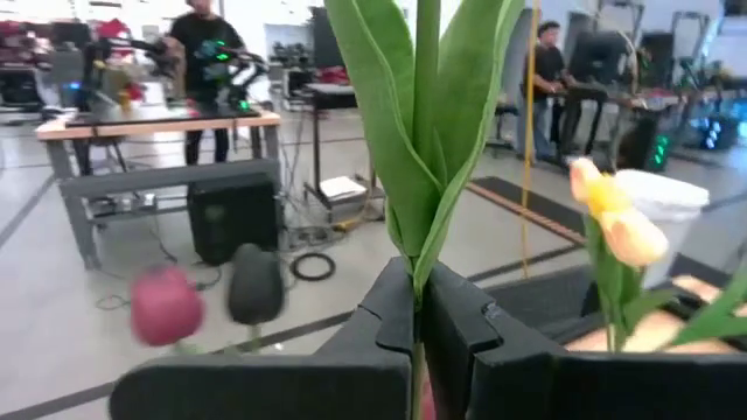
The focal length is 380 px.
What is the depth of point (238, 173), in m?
2.33
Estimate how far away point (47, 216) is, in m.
2.87
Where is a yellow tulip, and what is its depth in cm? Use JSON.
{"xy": [636, 240], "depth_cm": 28.5}
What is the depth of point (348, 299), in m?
2.08
